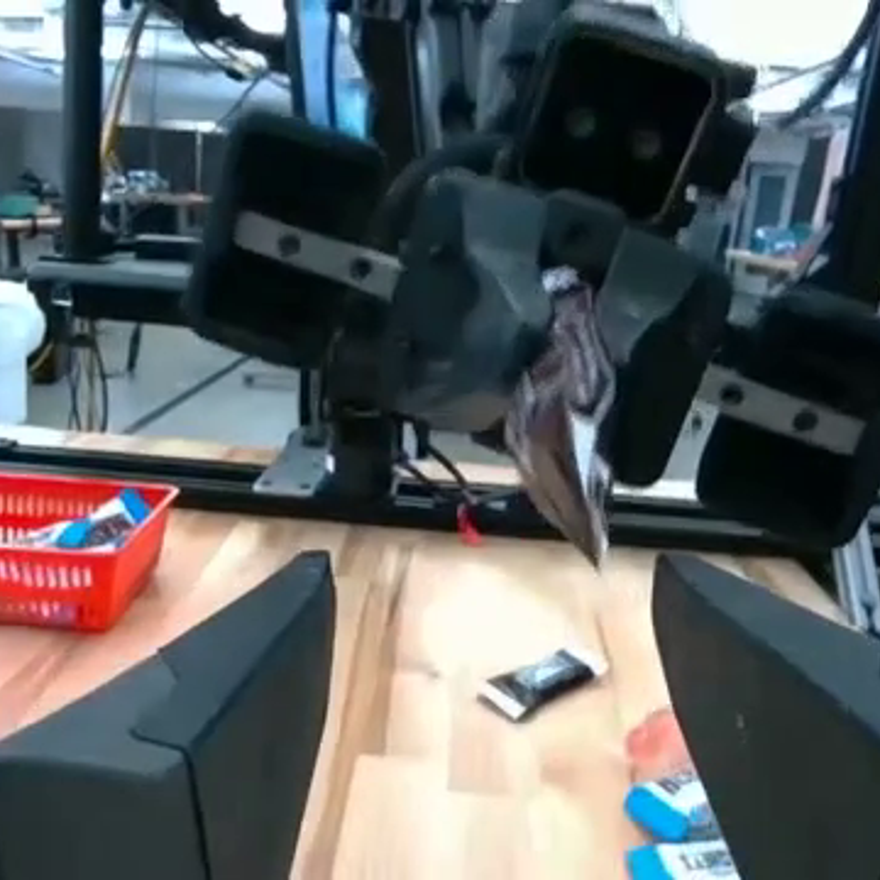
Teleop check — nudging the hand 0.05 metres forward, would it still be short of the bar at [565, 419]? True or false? False.
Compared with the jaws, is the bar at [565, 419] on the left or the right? right
